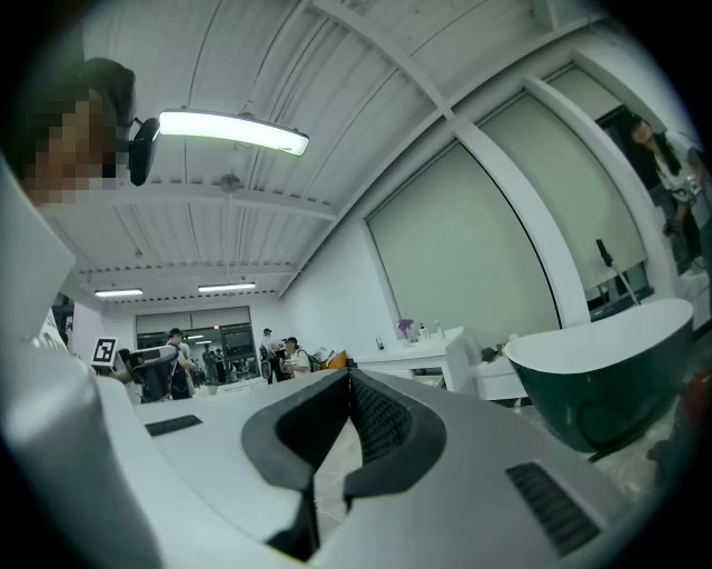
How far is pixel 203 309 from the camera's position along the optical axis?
12.045ft

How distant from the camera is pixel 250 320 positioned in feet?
14.145

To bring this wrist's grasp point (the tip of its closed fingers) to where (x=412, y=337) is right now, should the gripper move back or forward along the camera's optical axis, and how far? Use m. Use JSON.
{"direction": "forward", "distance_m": 1.515}

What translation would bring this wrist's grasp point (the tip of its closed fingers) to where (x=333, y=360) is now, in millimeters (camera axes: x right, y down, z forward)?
(-335, 1152, 2525)

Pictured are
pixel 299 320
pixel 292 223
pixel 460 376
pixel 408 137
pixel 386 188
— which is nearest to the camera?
pixel 460 376

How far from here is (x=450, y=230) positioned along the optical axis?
1496 millimetres

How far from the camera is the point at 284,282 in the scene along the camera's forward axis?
441.5 centimetres

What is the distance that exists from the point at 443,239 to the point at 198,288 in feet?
13.387

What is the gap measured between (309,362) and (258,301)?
2.877 metres

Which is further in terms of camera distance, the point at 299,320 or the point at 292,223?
the point at 299,320

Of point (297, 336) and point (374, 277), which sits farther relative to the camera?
point (297, 336)

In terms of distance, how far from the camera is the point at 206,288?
2.653 meters

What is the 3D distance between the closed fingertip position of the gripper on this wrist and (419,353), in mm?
1191

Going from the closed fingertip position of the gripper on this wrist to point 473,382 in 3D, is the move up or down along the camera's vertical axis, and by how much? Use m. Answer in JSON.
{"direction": "down", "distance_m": 0.836}

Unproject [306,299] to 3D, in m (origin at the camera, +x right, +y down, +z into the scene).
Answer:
(-1.063, 0.266, 3.678)

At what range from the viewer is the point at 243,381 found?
12.273 ft

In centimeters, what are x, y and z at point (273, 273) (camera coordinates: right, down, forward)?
(-172.3, -29.3, 337.6)

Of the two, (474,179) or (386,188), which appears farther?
(386,188)

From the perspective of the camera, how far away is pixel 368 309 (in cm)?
222.0

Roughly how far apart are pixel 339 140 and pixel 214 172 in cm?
134.6

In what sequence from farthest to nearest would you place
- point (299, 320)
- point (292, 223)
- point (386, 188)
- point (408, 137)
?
point (299, 320)
point (292, 223)
point (386, 188)
point (408, 137)

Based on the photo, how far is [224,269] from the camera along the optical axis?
2.781 m

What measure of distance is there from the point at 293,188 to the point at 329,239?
1.109 meters

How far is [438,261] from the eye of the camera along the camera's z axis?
1.619 meters

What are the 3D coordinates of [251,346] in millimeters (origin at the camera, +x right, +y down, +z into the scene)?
(-2919, 1679, 4249)

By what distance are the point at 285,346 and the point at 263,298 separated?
2562mm

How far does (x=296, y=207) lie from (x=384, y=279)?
1451 millimetres
